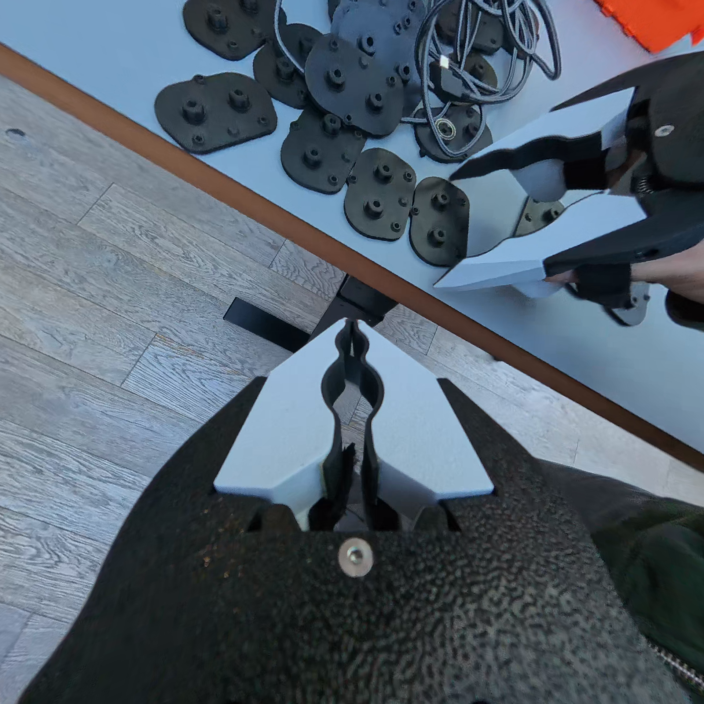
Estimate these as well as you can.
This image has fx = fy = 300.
From the camera, how far is the spot at 664,538?
(1) 3.6 in
(2) 29.4 in
(3) 7.3 in
(4) 14.6 in
3
What depth would a depth sensor at the camera report for the spot at 637,550?
(1) 1.6 in
(2) 3.5 in
(3) 7.4 in
3
From the camera's point of view, is the spot at 291,367 more than 6 in away?
(1) Yes
(2) No
2
distance from the spot at 664,538 to the spot at 291,367?
(1) 5.6 in
(2) 10.1 in
2
Which one is less deep in the scene, the spot at 316,85 or the spot at 510,584?
(1) the spot at 316,85
(2) the spot at 510,584
2
